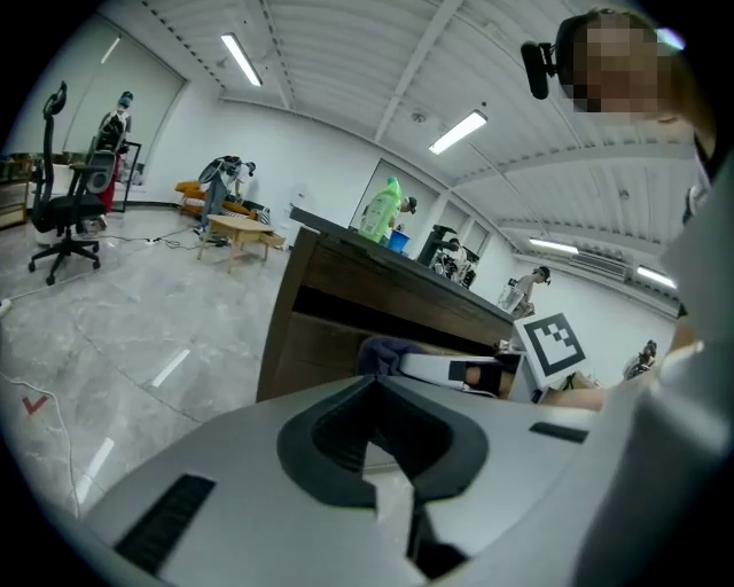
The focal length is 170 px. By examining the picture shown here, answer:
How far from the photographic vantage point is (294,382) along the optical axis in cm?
20.3

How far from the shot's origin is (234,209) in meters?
2.545

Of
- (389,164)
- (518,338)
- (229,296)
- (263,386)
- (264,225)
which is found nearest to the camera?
(518,338)

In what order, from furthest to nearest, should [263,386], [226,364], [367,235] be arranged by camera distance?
1. [226,364]
2. [367,235]
3. [263,386]

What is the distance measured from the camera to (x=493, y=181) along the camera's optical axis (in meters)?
2.552

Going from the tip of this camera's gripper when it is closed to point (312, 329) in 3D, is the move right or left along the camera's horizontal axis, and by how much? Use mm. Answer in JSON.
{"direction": "left", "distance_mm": 70}

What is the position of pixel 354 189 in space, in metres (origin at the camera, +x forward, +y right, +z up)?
(3.284, -0.298, 2.144)

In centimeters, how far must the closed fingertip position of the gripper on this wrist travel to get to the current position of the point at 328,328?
9.4

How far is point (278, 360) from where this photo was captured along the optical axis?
0.186 m

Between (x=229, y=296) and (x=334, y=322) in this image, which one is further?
(x=229, y=296)

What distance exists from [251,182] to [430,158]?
3668 millimetres

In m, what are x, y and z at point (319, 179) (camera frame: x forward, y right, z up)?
(3.045, -0.998, 2.277)

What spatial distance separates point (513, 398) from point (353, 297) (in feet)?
0.568

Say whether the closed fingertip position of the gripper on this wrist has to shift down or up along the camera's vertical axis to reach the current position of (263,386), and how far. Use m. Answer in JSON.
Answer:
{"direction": "down", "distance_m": 0.072}

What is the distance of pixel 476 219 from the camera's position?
395.1 cm

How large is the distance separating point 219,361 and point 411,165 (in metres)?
4.453

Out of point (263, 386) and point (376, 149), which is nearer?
point (263, 386)

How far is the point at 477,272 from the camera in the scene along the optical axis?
4312mm

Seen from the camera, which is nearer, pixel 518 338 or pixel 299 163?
pixel 518 338

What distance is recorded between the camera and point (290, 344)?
7.19 inches

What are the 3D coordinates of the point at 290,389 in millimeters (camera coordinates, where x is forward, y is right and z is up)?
(206, -106, -131)

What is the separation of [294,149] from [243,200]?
4.717 feet

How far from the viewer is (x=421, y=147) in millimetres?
2688

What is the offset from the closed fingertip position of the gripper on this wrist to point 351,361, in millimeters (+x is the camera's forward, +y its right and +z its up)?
(100, -30, -34)

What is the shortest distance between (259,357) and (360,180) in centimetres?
364.8

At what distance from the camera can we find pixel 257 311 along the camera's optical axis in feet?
3.833

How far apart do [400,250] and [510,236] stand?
5.468m
